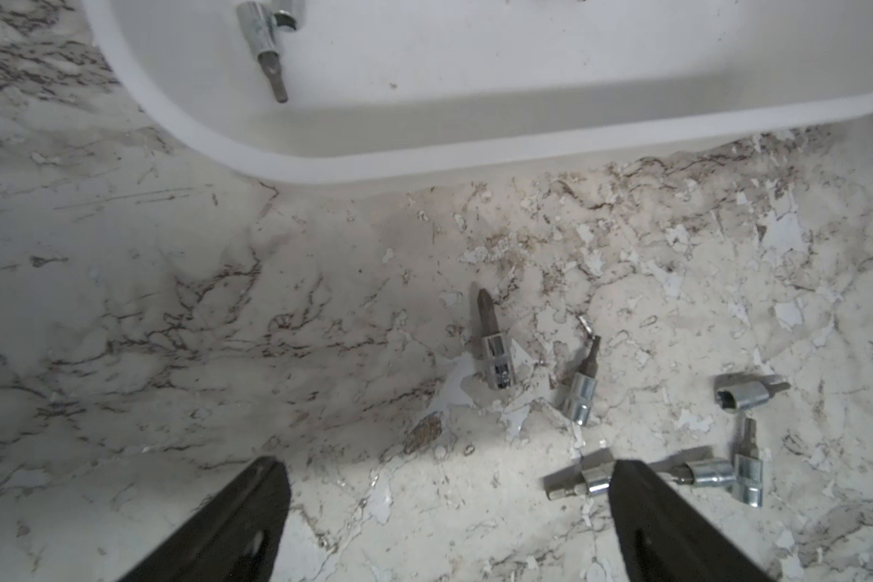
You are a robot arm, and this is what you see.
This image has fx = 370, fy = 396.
Aligning the TCP with the glossy white storage box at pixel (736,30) requires a shift to the right.
The glossy white storage box lies ahead of the gripper tips, along the gripper axis, by 14 centimetres.
